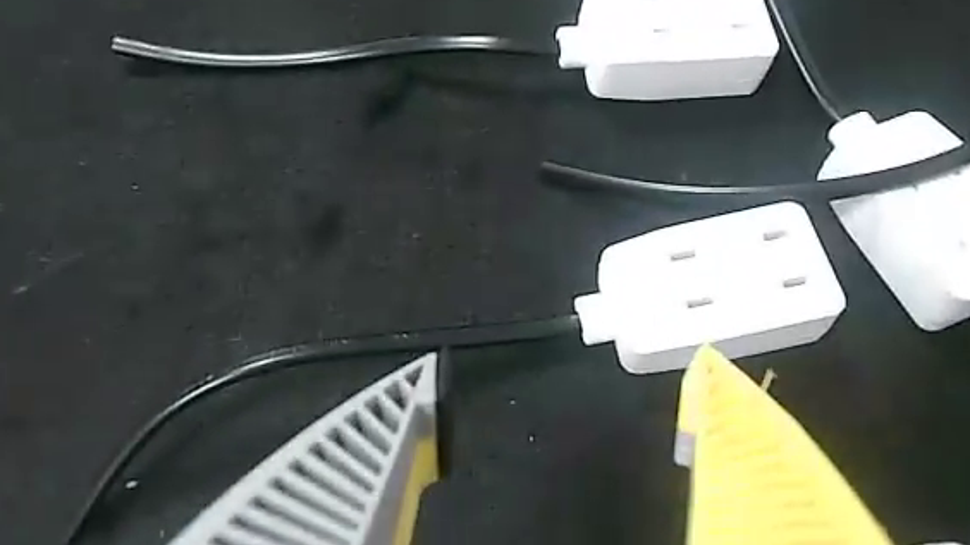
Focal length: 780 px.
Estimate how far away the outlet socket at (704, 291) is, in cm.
17.4
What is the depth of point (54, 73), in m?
0.231
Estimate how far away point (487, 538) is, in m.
0.171
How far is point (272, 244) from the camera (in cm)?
20.5
